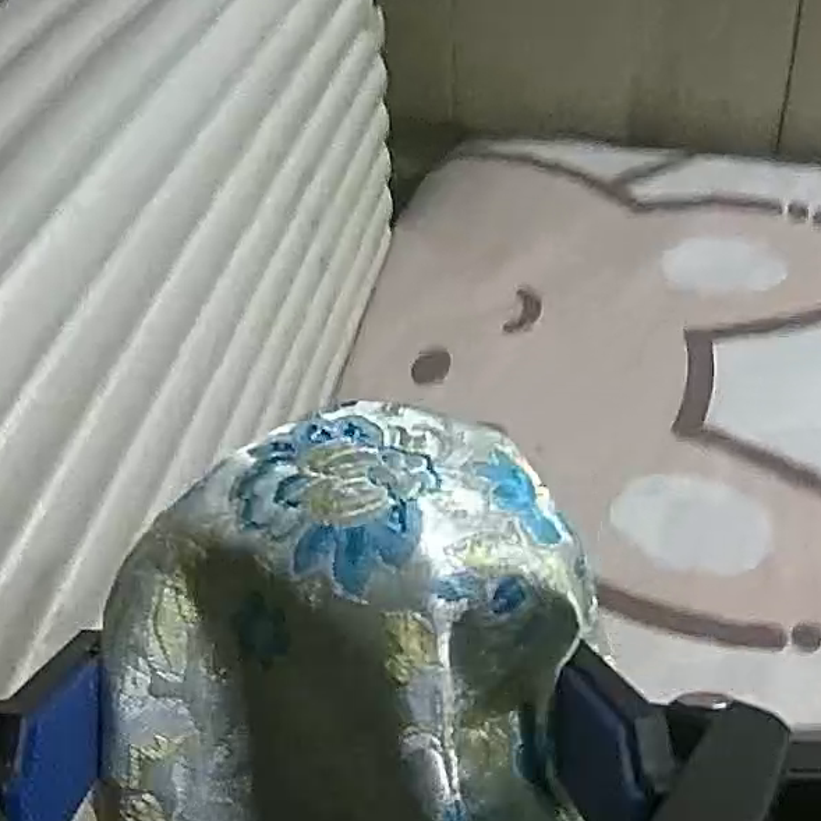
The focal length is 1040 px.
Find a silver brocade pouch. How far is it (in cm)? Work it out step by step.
Location: (343, 630)
Edge pixels: (106, 672), (554, 684)
Size in pixels = √((554 - 106)² + (684 - 672)²) = 448 px
Actual size ≈ 5.9 cm
Distance from the camera = focal length · actual size / size in pixels = 1040 · 5.9 / 448 = 13.7 cm
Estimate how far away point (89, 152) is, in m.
0.24
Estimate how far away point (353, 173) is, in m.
0.45
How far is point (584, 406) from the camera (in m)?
0.43
